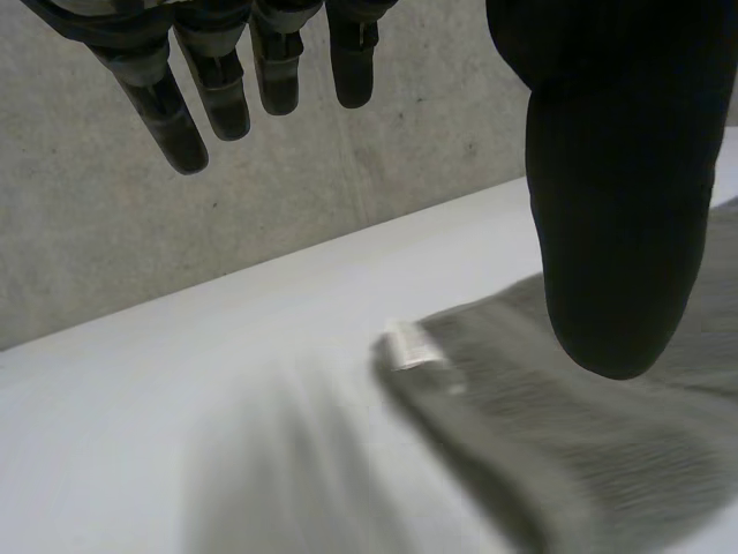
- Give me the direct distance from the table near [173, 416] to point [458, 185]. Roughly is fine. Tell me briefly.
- Close to 561 millimetres.
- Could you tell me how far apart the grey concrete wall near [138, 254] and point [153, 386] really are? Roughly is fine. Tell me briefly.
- It comes to 231 millimetres.
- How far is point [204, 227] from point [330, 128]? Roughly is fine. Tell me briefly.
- Best guess: 233 millimetres.
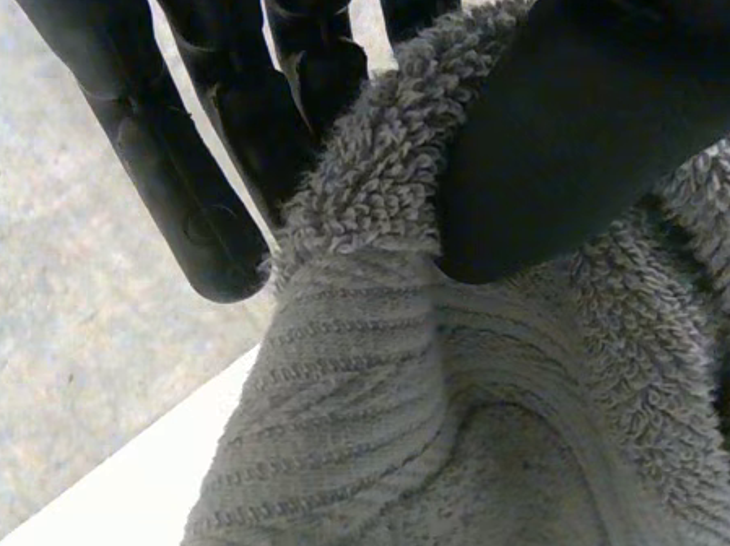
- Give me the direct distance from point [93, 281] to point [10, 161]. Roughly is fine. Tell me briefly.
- Close to 149 millimetres.
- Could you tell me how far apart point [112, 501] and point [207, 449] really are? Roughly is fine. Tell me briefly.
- It comes to 110 millimetres.
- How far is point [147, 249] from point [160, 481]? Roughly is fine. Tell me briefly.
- Best guess: 262 millimetres.
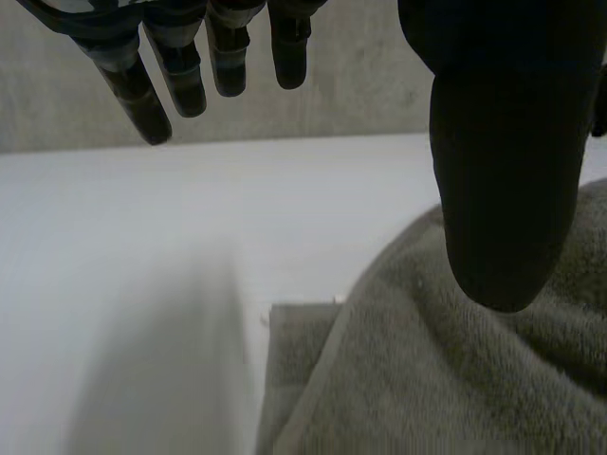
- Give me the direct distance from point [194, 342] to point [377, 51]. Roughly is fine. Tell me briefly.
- Close to 595 millimetres.
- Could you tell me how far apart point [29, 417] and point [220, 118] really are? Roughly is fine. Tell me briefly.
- It comes to 515 millimetres.
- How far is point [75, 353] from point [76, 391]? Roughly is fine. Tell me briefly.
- Best guess: 38 millimetres.
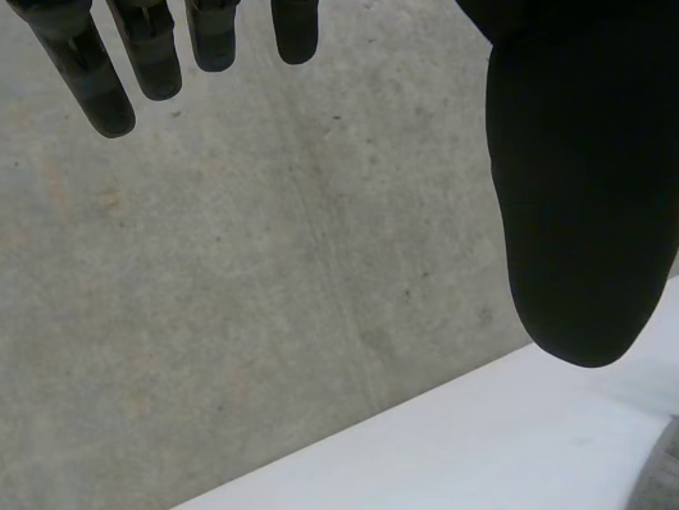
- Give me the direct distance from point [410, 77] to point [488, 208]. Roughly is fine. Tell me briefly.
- Close to 232 millimetres.
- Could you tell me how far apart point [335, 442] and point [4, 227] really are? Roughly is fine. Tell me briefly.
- It comes to 514 millimetres.
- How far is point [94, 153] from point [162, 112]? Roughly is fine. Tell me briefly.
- Best guess: 100 millimetres.
